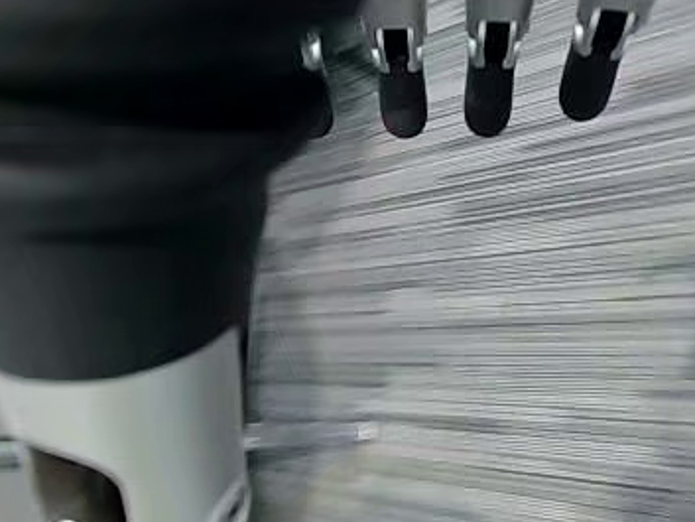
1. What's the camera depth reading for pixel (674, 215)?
61.8cm
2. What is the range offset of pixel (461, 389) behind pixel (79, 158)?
69.2cm
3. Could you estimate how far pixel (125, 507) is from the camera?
8.5cm
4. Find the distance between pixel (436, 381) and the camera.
76.5cm
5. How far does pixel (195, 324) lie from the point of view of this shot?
6.2cm
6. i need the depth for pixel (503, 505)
68.6cm
